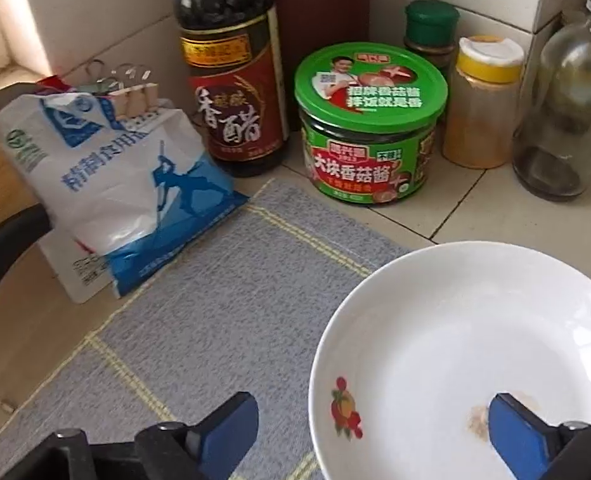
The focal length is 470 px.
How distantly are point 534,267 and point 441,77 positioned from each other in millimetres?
151

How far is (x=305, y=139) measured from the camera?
1.085 ft

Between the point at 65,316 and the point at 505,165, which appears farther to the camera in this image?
the point at 505,165

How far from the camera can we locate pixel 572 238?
301mm

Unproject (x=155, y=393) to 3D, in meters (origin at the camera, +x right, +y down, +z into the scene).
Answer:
(-0.085, 0.087, 0.260)

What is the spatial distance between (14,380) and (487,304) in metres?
0.312

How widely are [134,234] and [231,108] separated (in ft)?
0.352

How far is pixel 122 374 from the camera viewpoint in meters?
0.269

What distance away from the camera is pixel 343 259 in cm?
30.8

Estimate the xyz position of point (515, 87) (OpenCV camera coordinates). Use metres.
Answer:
(0.155, -0.115, 0.305)

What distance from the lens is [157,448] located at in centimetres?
8.6

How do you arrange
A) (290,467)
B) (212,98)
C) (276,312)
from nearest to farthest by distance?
(290,467) < (276,312) < (212,98)

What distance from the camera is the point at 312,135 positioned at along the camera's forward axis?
31.4cm

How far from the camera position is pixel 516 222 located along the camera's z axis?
0.316 meters

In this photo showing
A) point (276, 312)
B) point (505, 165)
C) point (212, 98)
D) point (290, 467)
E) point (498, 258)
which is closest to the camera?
point (290, 467)

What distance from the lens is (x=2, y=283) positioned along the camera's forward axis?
1.100 ft

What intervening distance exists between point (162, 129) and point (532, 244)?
0.269 m

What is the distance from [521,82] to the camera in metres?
0.311

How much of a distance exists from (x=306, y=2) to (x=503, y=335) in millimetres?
267

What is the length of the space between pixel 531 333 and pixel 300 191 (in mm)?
190

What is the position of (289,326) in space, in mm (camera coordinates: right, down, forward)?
(-4, 51, 279)

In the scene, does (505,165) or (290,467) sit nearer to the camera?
(290,467)
